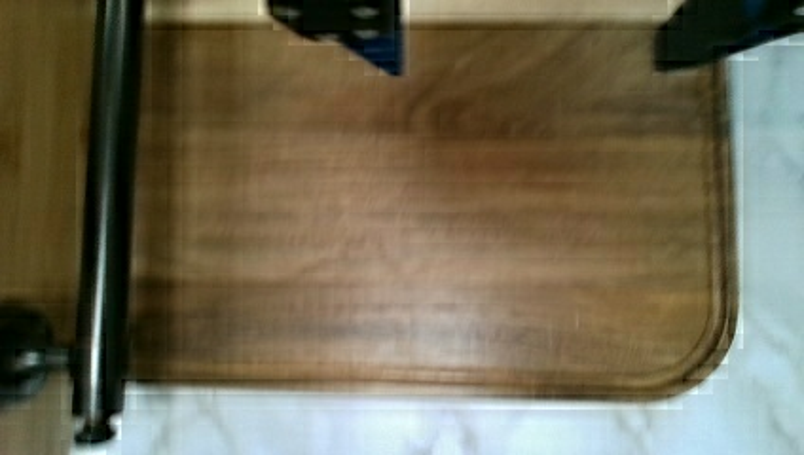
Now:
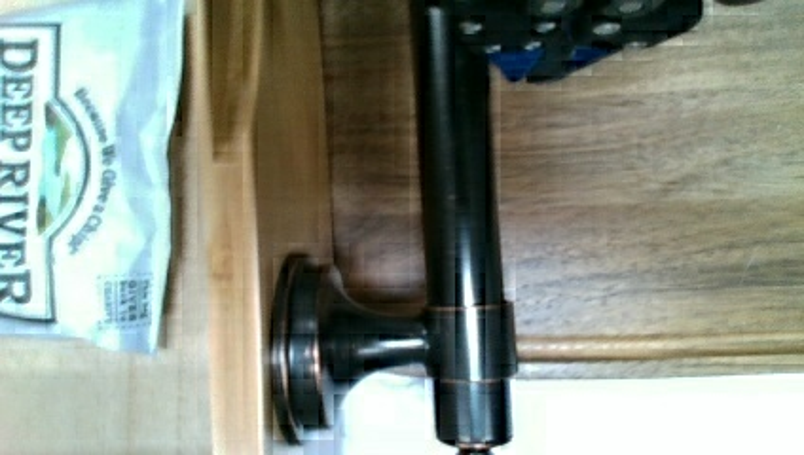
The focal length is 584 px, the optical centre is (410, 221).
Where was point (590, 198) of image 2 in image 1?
[255, 274]
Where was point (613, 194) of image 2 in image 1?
[270, 273]
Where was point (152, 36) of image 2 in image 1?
out of view
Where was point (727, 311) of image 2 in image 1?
[333, 355]
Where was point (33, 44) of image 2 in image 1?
out of view
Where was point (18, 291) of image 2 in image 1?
out of view
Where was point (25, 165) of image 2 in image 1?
out of view
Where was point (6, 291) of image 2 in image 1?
out of view
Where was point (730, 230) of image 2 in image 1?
[341, 302]
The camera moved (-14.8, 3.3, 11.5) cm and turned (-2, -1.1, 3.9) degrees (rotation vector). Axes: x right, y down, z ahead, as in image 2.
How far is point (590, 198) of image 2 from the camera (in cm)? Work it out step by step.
Same point in image 1: (255, 274)
Lens distortion: small
With the camera's turn undone = (255, 274) rotated by (2, 1.1, -3.9) degrees = (271, 263)
Parallax in x = 271 - 590 = -319 px
Pixels from centre = 271 - 410 = -139 px
Depth = (focal length · move right - pixels from centre · move ahead) / parallax = (584 · (-14.8) - (-139) · 11.5) / (-319) = (-8643.2 - (-1598.5)) / (-319) = -7044.7 / (-319) = 22.1 cm
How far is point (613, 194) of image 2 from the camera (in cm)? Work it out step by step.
Same point in image 1: (270, 273)
Lens distortion: small
With the camera's turn undone = (270, 273) rotated by (2, 1.1, -3.9) degrees = (285, 261)
Parallax in x = 285 - 613 = -328 px
Pixels from centre = 285 - 410 = -125 px
Depth = (focal length · move right - pixels from centre · move ahead) / parallax = (584 · (-14.8) - (-125) · 11.5) / (-328) = (-8643.2 - (-1437.5)) / (-328) = -7205.7 / (-328) = 22.0 cm
